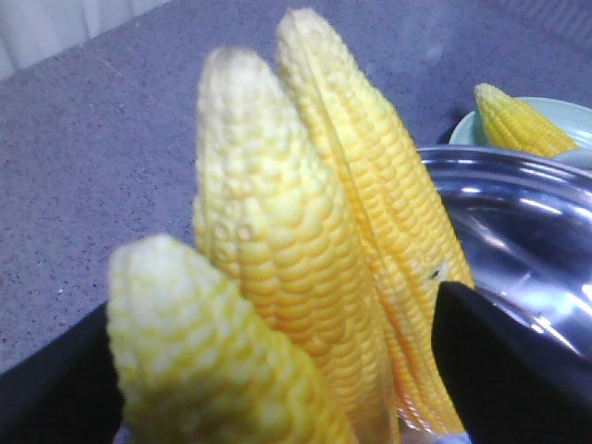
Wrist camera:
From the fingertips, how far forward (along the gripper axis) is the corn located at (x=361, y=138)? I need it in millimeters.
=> About 33 millimeters.
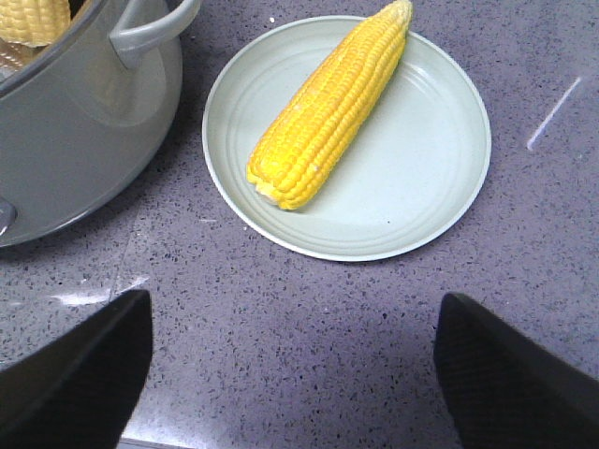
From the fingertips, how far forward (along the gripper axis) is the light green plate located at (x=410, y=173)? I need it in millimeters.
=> About 212 millimeters.
